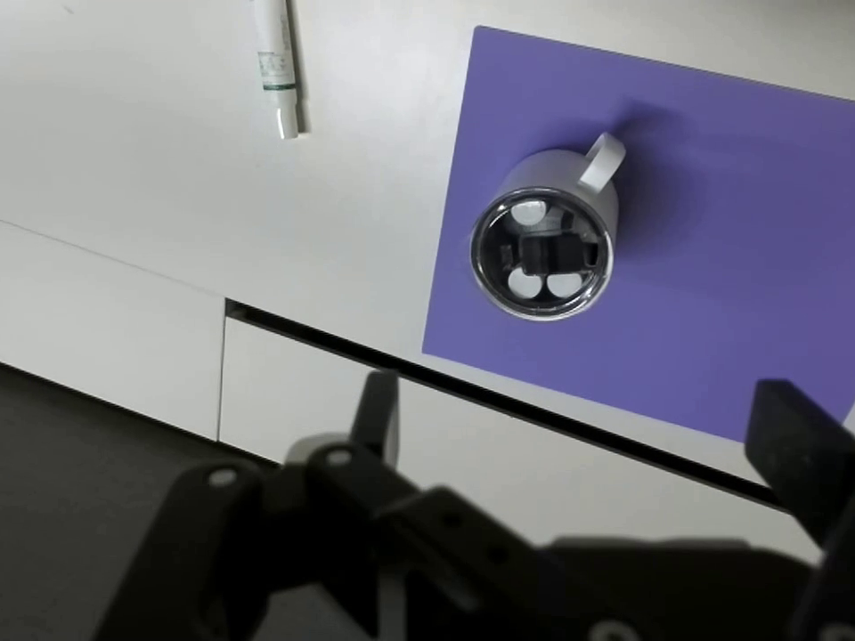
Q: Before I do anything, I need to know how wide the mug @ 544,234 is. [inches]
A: The estimated width of the mug @ 544,234 is 3.1 inches.
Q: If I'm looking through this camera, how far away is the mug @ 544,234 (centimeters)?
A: The depth of the mug @ 544,234 is 38.2 centimeters.
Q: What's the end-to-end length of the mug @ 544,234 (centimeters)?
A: Along its longest axis, the mug @ 544,234 measures 11.3 centimeters.
